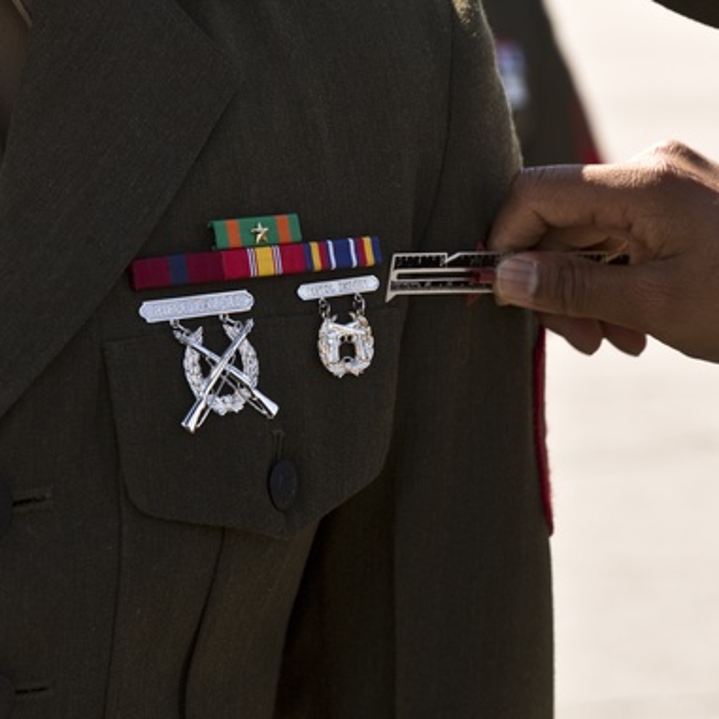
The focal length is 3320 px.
<question>what length is the colorful service ribbon near (255,263)
[1] 0.05 metres [2] 0.10 metres</question>
<answer>[2] 0.10 metres</answer>
<question>How far from the camera would you say the colorful service ribbon near (255,263) is?
[1] 1.30 metres [2] 0.74 metres</question>
<answer>[1] 1.30 metres</answer>
